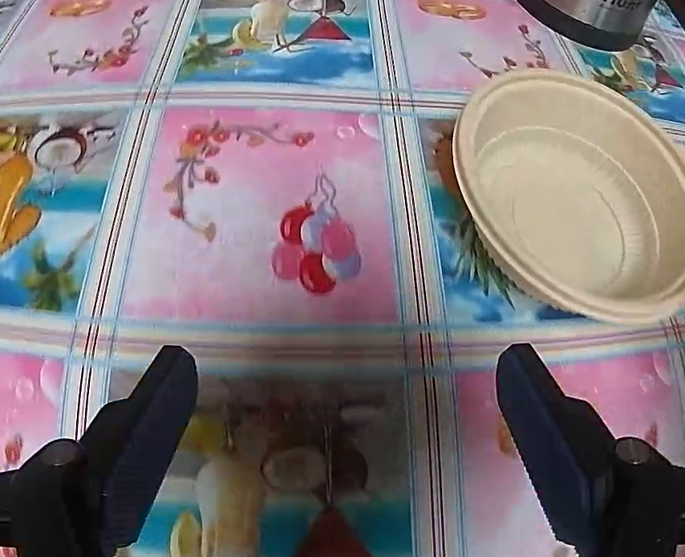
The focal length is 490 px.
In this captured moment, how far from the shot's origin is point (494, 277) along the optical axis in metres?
0.228

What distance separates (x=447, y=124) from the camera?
0.270 metres

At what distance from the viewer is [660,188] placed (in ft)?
0.753

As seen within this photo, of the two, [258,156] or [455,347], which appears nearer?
[455,347]

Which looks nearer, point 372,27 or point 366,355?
point 366,355

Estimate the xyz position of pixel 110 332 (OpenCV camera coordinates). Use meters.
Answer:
(-0.101, 0.026, 0.199)

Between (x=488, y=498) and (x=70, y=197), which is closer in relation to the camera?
(x=488, y=498)

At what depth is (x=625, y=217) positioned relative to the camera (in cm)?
24.9

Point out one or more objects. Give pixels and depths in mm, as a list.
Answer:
- cream bowl (582, 195): 256 mm

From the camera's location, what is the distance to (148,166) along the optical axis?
0.239m

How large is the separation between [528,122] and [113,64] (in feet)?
0.845

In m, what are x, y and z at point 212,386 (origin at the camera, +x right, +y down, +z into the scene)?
(-0.053, 0.045, 0.194)

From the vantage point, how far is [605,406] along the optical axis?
7.99 inches

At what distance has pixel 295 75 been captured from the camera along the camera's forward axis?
0.907 ft

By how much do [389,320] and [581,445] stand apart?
0.453 feet

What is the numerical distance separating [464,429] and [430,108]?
0.181m

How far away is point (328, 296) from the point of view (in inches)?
8.54
